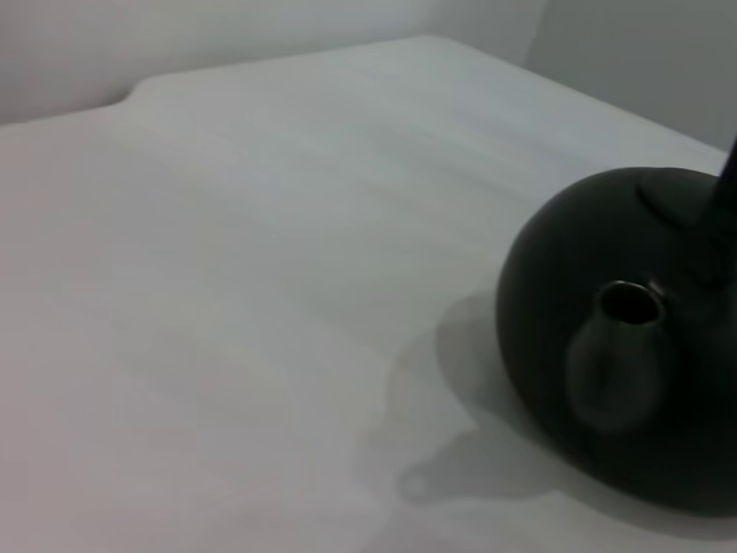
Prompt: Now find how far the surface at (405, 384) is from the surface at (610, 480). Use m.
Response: The distance is about 0.073 m.

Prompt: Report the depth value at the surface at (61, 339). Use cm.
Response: Its depth is about 25.8 cm.

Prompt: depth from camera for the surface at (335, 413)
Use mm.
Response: Roughly 260 mm from the viewpoint.

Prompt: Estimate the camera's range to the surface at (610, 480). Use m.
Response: The surface at (610, 480) sits about 0.257 m away.

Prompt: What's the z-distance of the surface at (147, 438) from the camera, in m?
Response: That's 0.231 m.

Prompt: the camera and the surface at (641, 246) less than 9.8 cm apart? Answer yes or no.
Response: no

